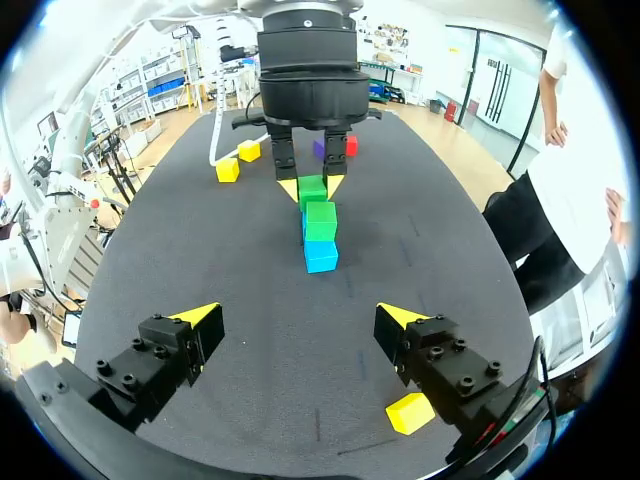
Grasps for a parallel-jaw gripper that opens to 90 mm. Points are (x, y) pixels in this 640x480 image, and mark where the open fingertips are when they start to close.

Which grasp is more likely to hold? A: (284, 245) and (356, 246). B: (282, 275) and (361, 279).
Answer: A

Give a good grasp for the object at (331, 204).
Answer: [[295, 240], [343, 238]]

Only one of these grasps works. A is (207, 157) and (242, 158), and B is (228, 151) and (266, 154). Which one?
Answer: B

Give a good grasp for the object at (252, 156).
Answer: [[233, 149], [263, 157]]

